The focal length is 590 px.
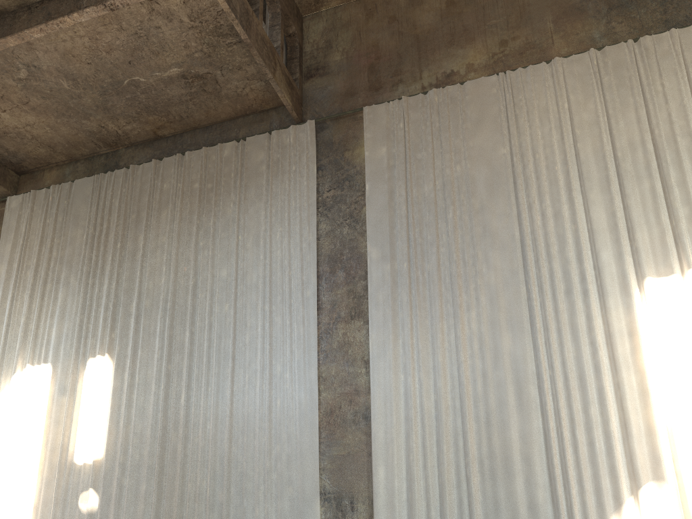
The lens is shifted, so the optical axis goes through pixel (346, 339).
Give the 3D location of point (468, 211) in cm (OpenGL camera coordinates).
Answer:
(204, 213, -987)

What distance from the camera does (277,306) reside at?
10516mm

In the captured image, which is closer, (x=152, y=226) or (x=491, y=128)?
(x=491, y=128)

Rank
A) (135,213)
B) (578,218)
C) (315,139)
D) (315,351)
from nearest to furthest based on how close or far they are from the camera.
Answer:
(578,218)
(315,351)
(315,139)
(135,213)

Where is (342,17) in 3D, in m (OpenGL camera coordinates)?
(-0.08, 6.66, -12.28)

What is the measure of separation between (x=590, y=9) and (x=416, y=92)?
3275mm

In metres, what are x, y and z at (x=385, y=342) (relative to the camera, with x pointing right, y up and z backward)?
(0.64, -0.04, -9.63)

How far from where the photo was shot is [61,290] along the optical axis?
486 inches

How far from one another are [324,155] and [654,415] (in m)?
7.27

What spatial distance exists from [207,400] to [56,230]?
19.0 feet

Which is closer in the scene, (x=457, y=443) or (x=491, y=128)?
(x=457, y=443)

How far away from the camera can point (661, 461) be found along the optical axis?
7.81 meters

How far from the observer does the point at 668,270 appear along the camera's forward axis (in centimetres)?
854

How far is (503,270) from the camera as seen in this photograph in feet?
30.7

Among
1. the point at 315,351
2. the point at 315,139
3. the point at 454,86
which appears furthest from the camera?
the point at 315,139

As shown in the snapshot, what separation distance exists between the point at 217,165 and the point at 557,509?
29.1ft

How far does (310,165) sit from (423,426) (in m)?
5.43

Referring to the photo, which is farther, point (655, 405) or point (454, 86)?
point (454, 86)

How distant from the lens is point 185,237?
459 inches

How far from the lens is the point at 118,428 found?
1085 centimetres

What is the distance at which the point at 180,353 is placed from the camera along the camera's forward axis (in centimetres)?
1089

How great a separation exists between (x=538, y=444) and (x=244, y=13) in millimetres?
8216

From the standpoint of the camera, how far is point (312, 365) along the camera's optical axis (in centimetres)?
995
